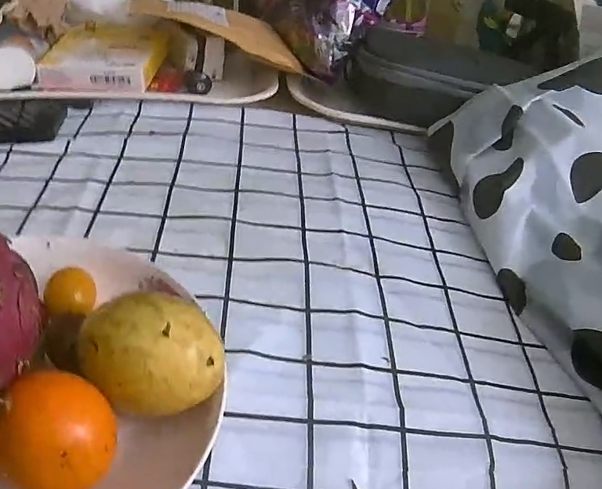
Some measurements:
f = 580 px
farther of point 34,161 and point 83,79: point 83,79
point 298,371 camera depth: 11.7in
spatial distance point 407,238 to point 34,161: 11.4in
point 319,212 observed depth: 16.6in
